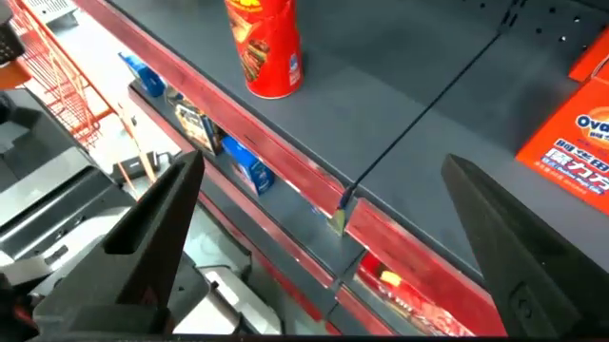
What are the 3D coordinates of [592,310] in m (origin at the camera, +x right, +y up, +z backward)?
(0.058, -0.028, -0.064)

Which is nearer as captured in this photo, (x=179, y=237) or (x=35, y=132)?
(x=179, y=237)

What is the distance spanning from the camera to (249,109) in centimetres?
34.5

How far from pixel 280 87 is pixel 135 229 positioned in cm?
26.6

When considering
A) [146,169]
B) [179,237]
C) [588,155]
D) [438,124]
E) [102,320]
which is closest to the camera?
[102,320]

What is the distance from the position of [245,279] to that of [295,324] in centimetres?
24.5

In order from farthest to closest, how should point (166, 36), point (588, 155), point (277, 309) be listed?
point (277, 309), point (166, 36), point (588, 155)

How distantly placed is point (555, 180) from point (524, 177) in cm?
2.2

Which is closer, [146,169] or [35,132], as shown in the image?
[35,132]

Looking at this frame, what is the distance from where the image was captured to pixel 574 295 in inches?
2.60

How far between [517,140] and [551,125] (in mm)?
53

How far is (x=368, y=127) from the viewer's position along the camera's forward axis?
315mm

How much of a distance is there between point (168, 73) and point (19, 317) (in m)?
0.31

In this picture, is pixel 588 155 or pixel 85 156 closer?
pixel 588 155

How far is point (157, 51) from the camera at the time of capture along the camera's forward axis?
408 mm

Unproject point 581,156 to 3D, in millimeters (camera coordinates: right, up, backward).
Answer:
(212, 11, -239)

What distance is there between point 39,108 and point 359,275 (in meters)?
0.59

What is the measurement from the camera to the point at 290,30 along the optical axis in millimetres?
288

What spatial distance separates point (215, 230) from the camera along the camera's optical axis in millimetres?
1374

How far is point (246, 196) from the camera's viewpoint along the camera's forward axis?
740 mm

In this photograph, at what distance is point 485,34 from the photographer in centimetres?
37.1

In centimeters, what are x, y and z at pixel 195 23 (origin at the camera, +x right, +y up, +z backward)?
(-15.1, 20.2, -42.4)

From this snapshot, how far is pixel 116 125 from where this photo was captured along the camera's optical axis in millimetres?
1647
